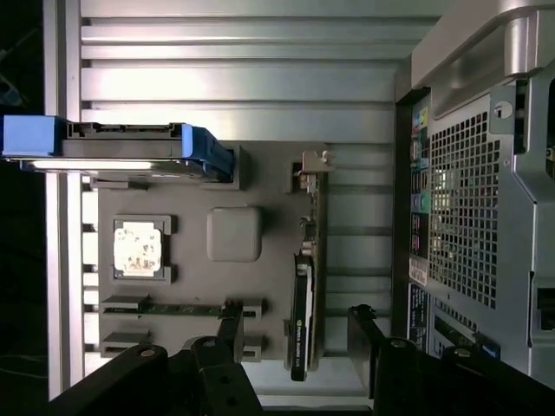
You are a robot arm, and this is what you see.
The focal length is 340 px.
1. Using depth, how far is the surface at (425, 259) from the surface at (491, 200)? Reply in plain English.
The distance is about 9.9 cm.
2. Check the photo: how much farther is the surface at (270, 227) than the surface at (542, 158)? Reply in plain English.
It's 15.3 cm farther away.
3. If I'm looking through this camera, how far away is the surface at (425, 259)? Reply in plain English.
Depth: 27.6 cm.
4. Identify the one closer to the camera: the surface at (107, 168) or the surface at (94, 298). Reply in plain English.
The surface at (107, 168) is nearer.
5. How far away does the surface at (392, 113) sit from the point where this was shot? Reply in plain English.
It's 32.0 cm away.
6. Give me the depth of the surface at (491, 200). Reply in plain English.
Around 18.8 cm.
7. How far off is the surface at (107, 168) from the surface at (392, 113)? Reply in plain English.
I'd say 25.3 cm.
